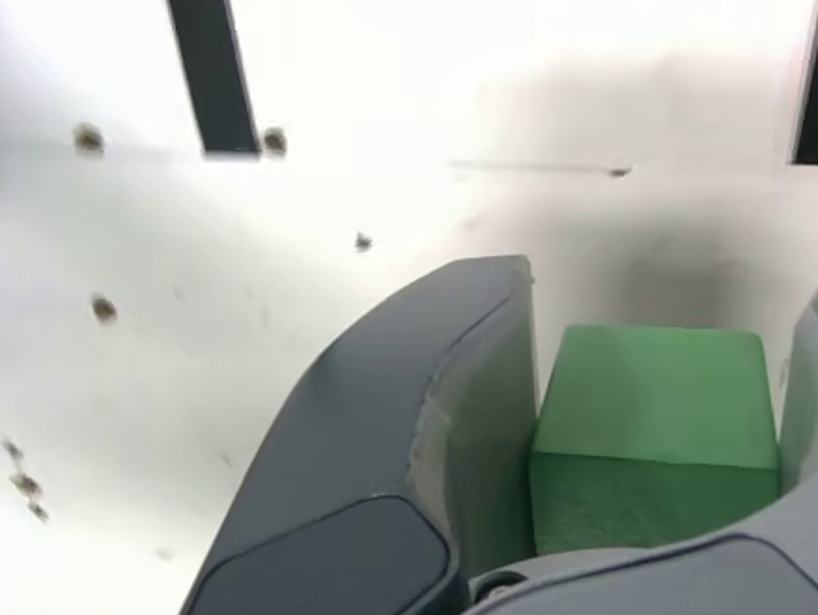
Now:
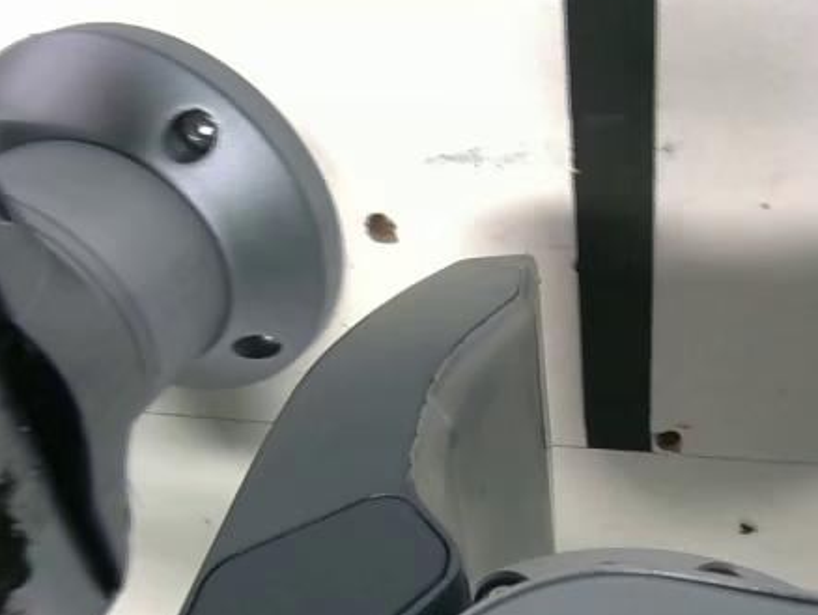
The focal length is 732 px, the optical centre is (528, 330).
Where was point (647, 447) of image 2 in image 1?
[257, 149]
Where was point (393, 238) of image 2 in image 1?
out of view
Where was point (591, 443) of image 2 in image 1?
[208, 151]
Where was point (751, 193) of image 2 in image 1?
out of view
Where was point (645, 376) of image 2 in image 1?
[237, 67]
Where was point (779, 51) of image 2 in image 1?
out of view
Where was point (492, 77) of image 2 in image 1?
out of view
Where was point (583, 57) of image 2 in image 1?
out of view
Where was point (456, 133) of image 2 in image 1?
out of view
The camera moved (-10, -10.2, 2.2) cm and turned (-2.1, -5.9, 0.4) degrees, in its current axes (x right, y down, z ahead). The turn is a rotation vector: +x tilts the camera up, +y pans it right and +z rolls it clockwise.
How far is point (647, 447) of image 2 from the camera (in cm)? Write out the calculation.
Match in image 1: (257, 149)
Lens distortion: small
Without the rotation = (257, 149) rotated by (2.1, 5.9, -0.4) degrees = (336, 128)
Disparity in y = 128 - 447 = -319 px
Pixels from centre = 128 - 330 = -202 px
Depth = (focal length * move down - pixels from centre * move ahead) / disparity = (732 * (-10.2) - (-202) * 2.2) / (-319) = (-7466.4 - (-444.4)) / (-319) = -7022 / (-319) = 22.0 cm
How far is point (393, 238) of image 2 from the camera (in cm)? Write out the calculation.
Match in image 1: out of view, so can't triangulate
Depth ≈ 19.7 cm
